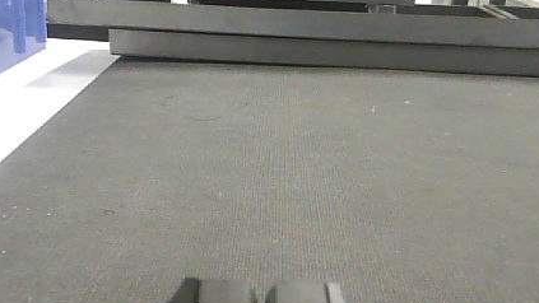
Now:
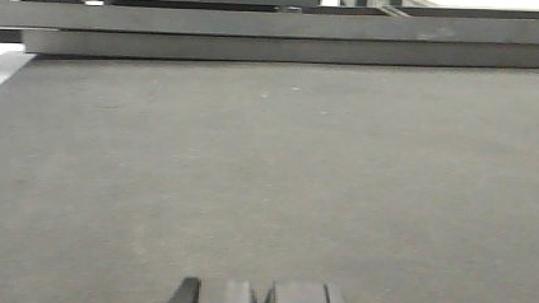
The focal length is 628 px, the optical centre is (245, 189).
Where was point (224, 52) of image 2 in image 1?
[319, 56]
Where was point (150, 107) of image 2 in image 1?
[242, 118]
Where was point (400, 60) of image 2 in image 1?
[516, 69]
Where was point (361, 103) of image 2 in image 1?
[478, 120]
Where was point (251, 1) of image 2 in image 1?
out of view
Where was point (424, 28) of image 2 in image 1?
out of view
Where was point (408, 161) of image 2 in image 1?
out of view
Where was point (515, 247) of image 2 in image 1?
out of view
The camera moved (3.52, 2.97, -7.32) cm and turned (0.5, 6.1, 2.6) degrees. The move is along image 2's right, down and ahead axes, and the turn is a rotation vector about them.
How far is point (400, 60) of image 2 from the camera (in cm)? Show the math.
In image 1: (516, 69)
Lens distortion: small
Without the rotation = (516, 69) rotated by (-0.5, -6.1, -2.6) degrees = (434, 69)
Disparity in x = 434 - 400 = 34 px
Pixels from centre = 434 - 245 = 189 px
Depth = (focal length × move right - pixels from centre × move ahead) / disparity = (628 × 3.52 - 189 × (-7.32)) / 34 = (2210.56 - (-1383.48)) / 34 = 3594.04 / 34 = 105.7 cm
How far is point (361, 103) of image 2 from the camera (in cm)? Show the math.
In image 1: (478, 120)
Lens distortion: small
Without the rotation = (478, 120) rotated by (-0.5, -6.1, -2.6) degrees = (401, 119)
Disparity in x = 401 - 361 = 40 px
Pixels from centre = 401 - 245 = 156 px
Depth = (focal length × move right - pixels from centre × move ahead) / disparity = (628 × 3.52 - 156 × (-7.32)) / 40 = (2210.56 - (-1141.92)) / 40 = 3352.48 / 40 = 83.8 cm
